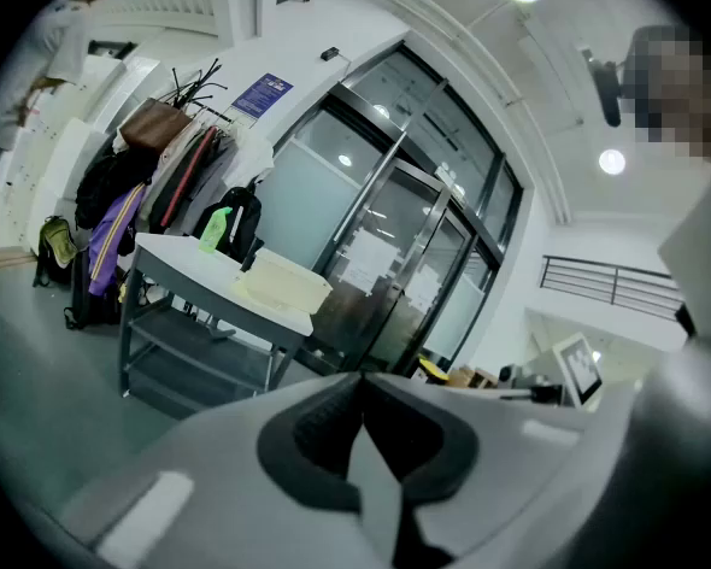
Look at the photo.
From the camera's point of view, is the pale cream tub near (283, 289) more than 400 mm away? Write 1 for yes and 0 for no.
1

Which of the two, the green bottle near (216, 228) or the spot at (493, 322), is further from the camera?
the spot at (493, 322)

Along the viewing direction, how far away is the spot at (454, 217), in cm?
218.7 cm

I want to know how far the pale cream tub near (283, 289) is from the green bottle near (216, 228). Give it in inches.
17.7 in

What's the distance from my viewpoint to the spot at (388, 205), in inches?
73.7 in

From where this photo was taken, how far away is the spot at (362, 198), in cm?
167.0 cm

